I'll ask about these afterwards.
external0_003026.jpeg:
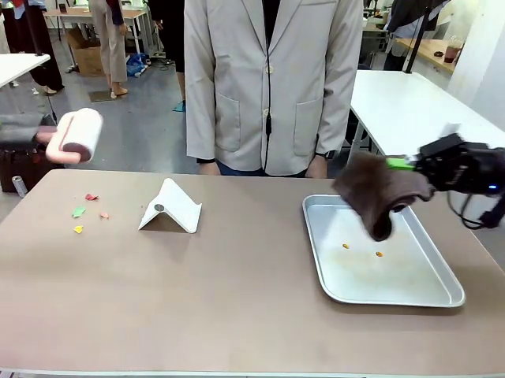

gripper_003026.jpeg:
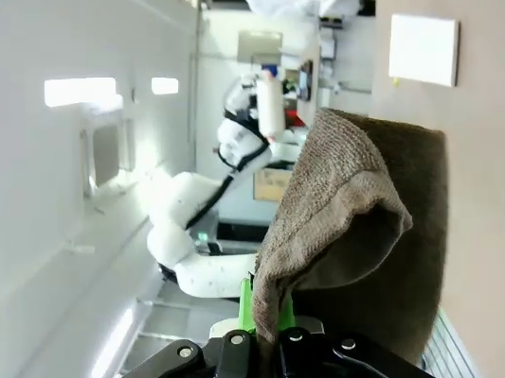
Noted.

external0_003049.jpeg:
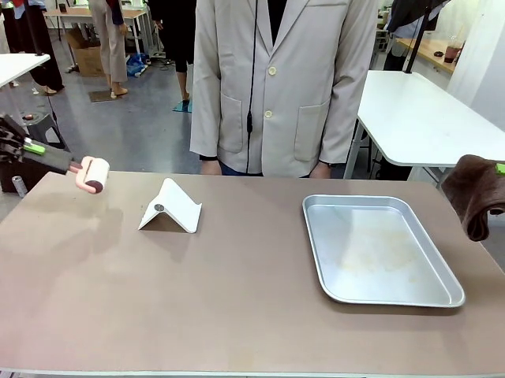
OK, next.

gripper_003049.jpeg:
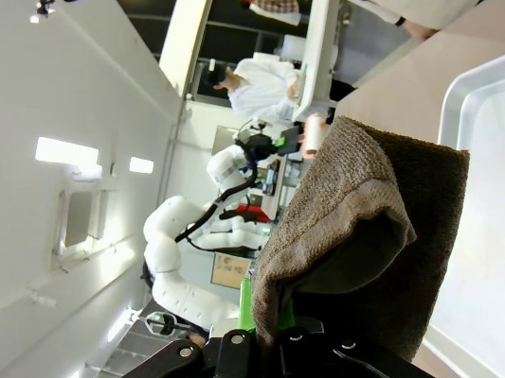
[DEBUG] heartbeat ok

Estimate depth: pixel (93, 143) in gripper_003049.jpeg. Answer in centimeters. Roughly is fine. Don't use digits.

three hundred twelve centimetres

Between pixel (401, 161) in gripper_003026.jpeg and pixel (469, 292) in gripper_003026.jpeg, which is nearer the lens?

pixel (401, 161) in gripper_003026.jpeg

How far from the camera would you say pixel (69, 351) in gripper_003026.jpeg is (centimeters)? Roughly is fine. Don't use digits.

two hundred thirty centimetres

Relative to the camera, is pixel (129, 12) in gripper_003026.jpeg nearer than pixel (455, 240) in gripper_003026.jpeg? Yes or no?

no

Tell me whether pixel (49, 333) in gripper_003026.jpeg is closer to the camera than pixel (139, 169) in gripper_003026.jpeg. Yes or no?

yes

